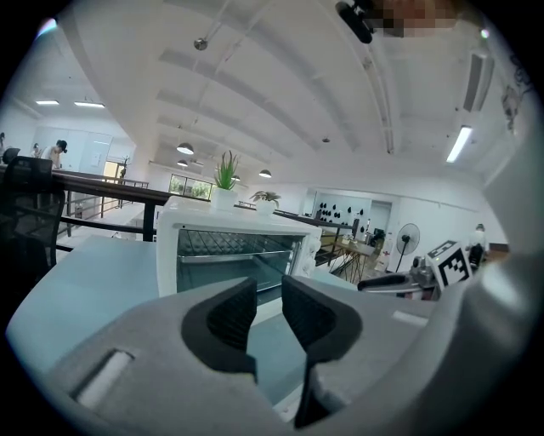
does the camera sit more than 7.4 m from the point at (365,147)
No
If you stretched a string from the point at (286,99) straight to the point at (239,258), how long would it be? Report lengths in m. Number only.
3.58
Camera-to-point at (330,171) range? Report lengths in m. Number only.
4.11
